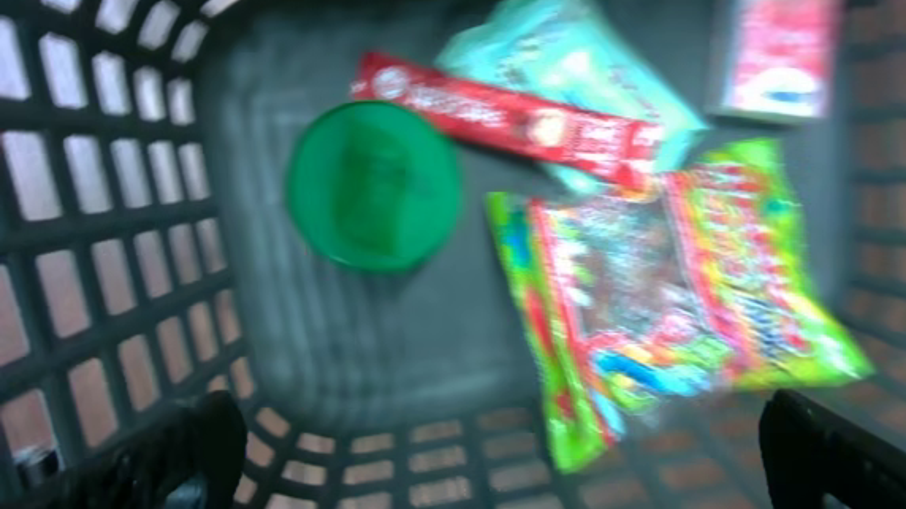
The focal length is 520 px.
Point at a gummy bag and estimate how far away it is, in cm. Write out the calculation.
Position in the image: (797, 349)
Opposite edges: (708, 154), (806, 385)
Size in pixels = sqrt((806 - 708)**2 + (385 - 154)**2) = 251 px
Actual size ~ 13.1 cm
Distance = focal length * actual size / size in pixels = 520 * 13.1 / 251 = 27.1 cm
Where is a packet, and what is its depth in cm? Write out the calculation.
Position in the image: (536, 127)
Opposite edges: (357, 82), (650, 158)
Size in pixels = sqrt((650 - 357)**2 + (158 - 82)**2) = 303 px
Actual size ~ 15.5 cm
Distance = focal length * actual size / size in pixels = 520 * 15.5 / 303 = 26.6 cm
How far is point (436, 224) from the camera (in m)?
0.200
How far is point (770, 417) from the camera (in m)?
0.092
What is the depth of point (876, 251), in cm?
29.6
